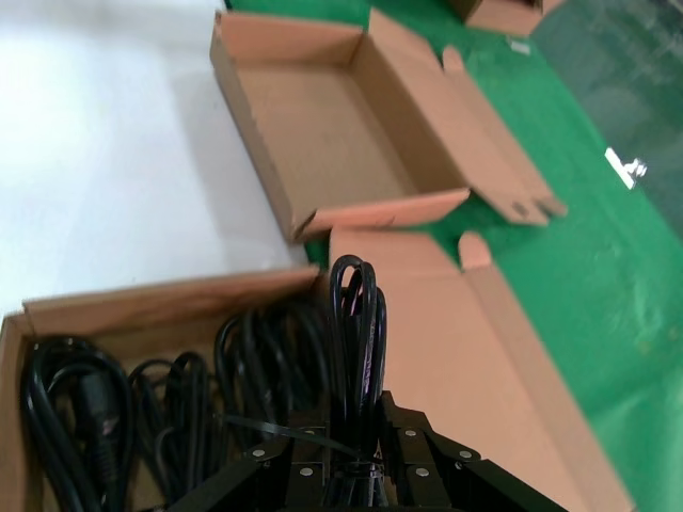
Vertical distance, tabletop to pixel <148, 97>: 0.0 inches.
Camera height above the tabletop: 11.7 inches.
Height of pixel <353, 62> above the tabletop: 0.8 inches.
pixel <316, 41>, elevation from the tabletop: 1.5 inches.
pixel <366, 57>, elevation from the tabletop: 1.5 inches.
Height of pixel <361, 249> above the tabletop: 1.3 inches.
